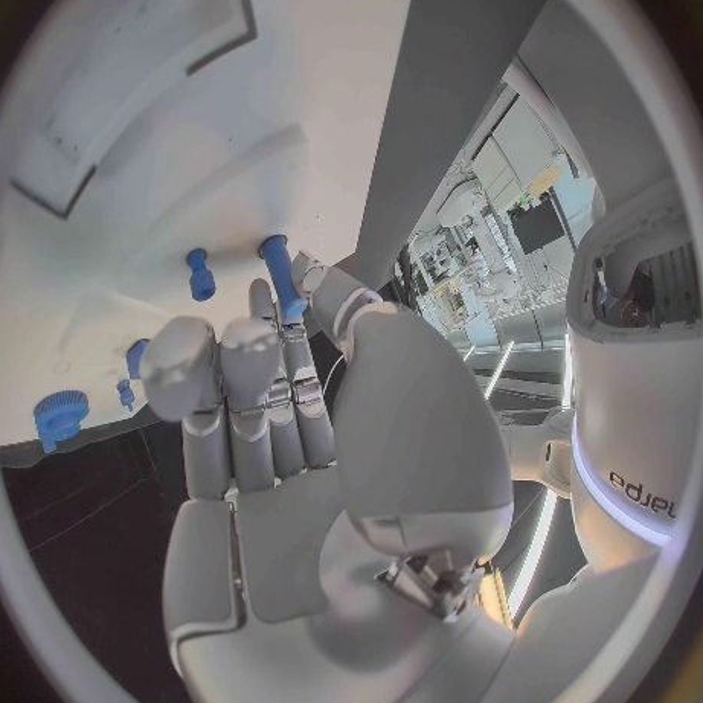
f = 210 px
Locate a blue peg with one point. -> (x=281, y=278)
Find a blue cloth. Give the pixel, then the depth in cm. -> I don't see a blue cloth.
